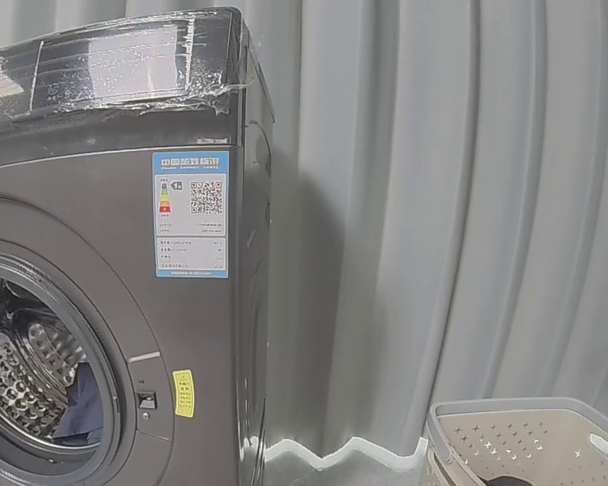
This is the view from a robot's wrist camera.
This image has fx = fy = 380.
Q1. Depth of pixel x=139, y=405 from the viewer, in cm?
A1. about 35.1cm

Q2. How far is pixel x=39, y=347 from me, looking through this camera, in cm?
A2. about 64.2cm

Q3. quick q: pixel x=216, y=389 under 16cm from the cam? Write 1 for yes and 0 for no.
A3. 0

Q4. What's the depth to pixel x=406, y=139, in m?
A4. about 0.889m

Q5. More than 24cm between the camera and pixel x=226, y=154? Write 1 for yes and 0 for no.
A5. 1

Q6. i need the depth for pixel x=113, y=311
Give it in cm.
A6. about 33.9cm

